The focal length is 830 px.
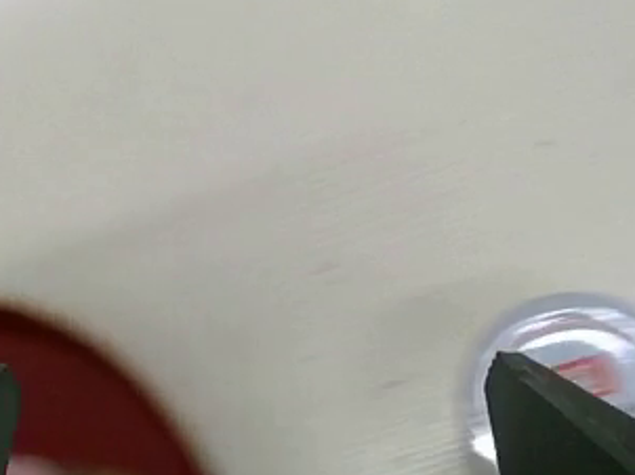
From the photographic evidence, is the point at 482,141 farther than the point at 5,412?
Yes

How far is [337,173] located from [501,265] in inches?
3.30

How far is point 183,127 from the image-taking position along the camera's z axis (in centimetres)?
39.9

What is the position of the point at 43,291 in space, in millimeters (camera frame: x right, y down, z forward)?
(-126, 25, 373)

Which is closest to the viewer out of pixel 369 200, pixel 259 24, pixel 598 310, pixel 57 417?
pixel 598 310

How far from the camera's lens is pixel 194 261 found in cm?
36.6

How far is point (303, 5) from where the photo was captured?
41.9 cm

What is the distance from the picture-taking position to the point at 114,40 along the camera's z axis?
0.431 meters

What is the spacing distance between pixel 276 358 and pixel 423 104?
135 mm

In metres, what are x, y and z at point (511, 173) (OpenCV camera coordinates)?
(0.082, -0.027, 0.358)

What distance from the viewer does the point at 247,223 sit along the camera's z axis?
1.213 feet

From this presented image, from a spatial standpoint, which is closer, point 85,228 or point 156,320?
point 156,320

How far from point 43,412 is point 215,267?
0.314 feet

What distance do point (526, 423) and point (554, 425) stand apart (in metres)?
0.013

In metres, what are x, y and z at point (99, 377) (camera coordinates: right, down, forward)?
(-0.092, 0.059, 0.342)

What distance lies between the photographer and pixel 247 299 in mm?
354

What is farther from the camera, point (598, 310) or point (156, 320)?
point (156, 320)

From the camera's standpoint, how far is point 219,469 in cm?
32.3

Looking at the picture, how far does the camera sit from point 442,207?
14.05 inches

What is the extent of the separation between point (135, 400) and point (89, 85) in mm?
175

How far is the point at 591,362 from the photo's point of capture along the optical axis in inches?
8.73

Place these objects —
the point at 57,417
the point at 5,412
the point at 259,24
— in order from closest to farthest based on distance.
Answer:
the point at 5,412 → the point at 57,417 → the point at 259,24

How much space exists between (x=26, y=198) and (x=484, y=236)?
21.8 centimetres
